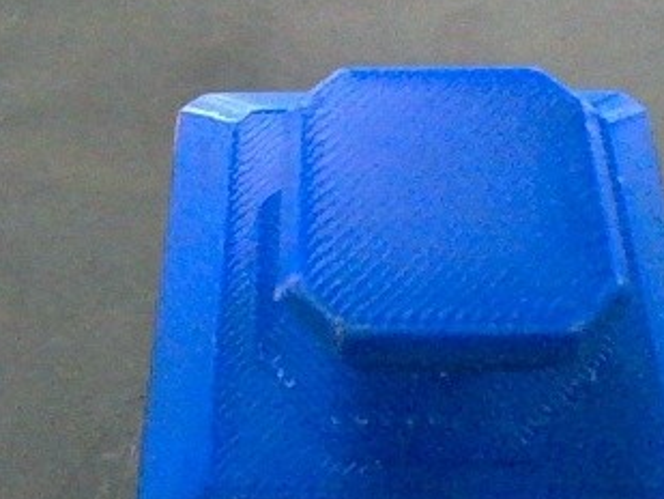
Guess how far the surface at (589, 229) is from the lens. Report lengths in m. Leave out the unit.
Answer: 0.065
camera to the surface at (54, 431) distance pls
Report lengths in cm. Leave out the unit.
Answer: 37.5
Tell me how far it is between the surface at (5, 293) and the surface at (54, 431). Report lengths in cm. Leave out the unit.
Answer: 10.3
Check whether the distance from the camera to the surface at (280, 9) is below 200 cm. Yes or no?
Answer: Yes.
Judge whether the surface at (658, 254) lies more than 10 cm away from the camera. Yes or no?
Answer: No.
